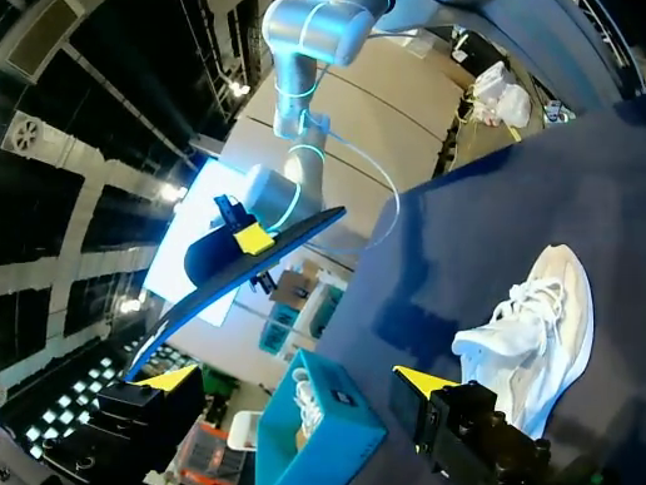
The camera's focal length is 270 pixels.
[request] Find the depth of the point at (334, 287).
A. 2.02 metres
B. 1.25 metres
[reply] A.
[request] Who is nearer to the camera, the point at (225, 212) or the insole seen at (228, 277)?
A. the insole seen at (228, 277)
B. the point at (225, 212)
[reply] A.
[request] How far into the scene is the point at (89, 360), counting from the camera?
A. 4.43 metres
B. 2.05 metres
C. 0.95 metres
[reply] A.
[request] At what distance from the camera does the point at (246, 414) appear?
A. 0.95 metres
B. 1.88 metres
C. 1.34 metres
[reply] B.
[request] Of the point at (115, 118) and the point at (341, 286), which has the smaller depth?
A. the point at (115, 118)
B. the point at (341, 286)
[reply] B.
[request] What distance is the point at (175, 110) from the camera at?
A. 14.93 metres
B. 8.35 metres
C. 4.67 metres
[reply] C.
